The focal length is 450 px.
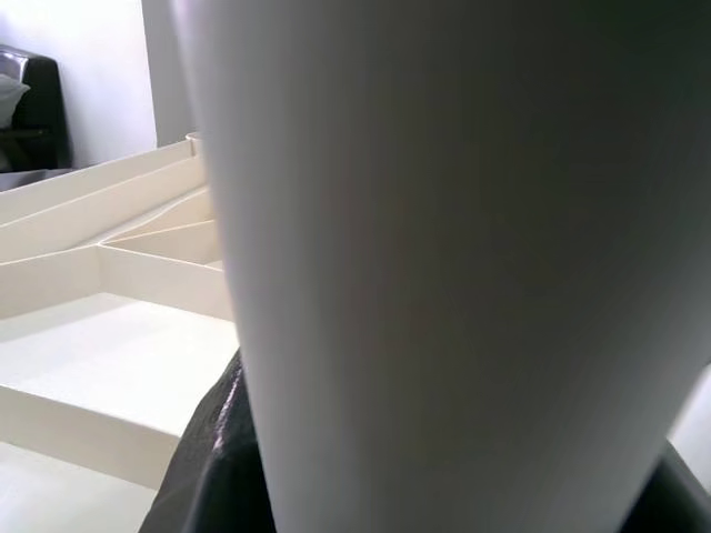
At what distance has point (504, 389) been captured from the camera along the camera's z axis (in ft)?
0.222

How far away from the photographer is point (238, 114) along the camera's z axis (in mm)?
63

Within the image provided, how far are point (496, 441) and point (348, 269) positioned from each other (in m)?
0.037

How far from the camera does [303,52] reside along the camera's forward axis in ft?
0.180

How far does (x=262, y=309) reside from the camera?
0.240ft

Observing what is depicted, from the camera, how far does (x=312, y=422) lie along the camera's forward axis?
0.075m

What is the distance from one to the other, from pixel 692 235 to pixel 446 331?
0.036 m

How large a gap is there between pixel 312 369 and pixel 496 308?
30 millimetres

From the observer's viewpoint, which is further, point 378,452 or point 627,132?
point 378,452

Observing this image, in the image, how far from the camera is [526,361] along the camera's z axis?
0.066 m

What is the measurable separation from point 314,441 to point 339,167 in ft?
0.154

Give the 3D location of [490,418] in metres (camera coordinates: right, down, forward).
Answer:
(0.021, 0.025, 0.070)

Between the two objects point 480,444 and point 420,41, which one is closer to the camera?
point 420,41

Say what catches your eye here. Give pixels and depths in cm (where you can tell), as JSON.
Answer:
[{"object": "leg", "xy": [444, 267], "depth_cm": 6.1}, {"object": "tabletop", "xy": [99, 334]}]

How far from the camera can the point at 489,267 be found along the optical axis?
0.198 ft

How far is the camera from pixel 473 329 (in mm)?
64

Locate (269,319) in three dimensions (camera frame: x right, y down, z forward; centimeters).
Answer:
(-1.4, 1.0, 7.3)
